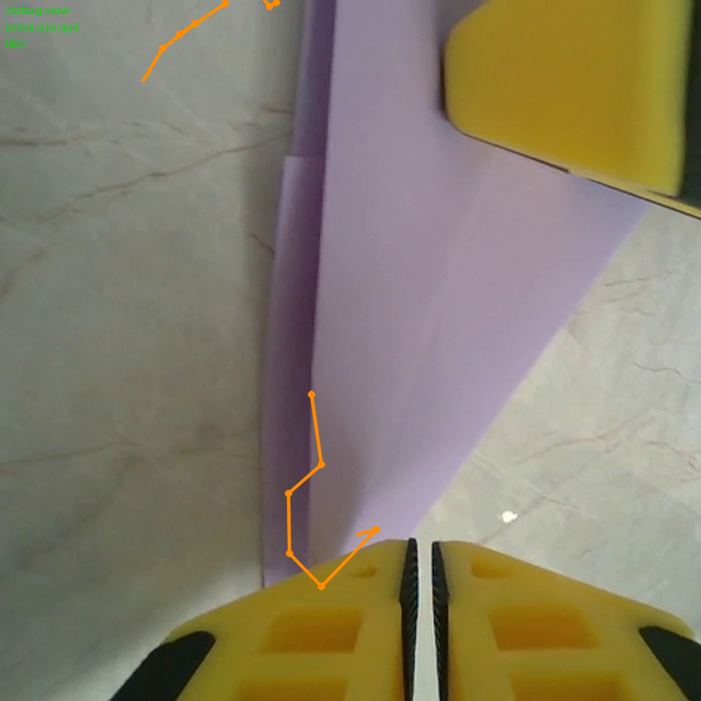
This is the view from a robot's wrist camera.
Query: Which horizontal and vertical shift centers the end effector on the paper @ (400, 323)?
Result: Left 0.2 inches / up 1.3 inches.
